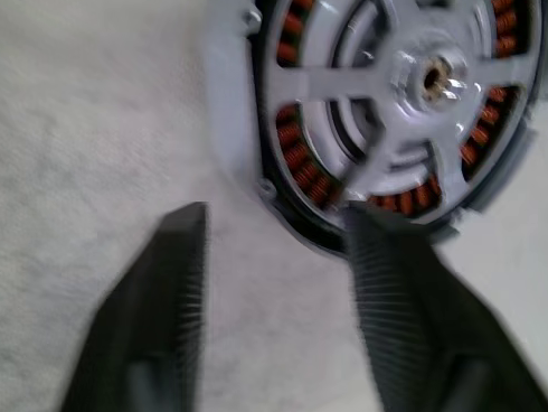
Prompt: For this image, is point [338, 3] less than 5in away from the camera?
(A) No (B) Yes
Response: (B) Yes

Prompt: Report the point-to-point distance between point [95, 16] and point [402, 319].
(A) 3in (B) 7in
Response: (A) 3in

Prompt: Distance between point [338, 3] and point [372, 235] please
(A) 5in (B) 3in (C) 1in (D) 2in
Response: (D) 2in

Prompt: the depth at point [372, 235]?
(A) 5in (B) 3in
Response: (B) 3in

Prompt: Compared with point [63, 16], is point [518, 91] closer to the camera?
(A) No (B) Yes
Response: (A) No

